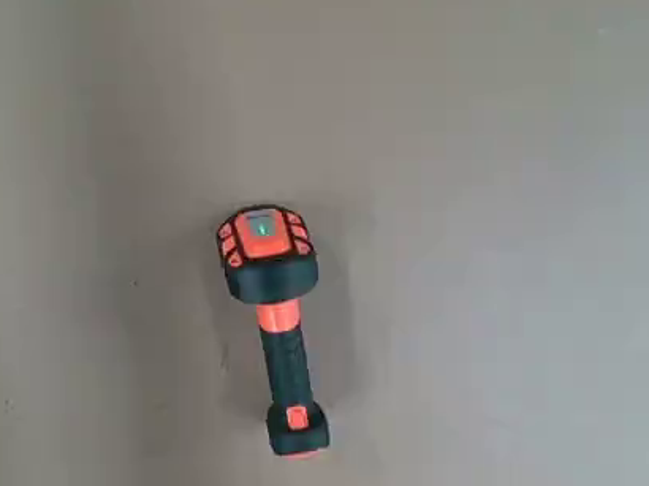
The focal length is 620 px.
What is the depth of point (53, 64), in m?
0.49
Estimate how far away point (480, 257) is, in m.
0.52
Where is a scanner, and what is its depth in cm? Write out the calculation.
Location: (274, 320)
Endpoints: (254, 206), (321, 449)
Size in the image = sqrt((321 - 254)^2 + (449 - 206)^2) = 252 px
Actual size: about 19.8 cm
Distance from the camera = focal length * actual size / size in the image = 620 * 19.8 / 252 = 48.7 cm
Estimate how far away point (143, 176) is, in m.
0.51
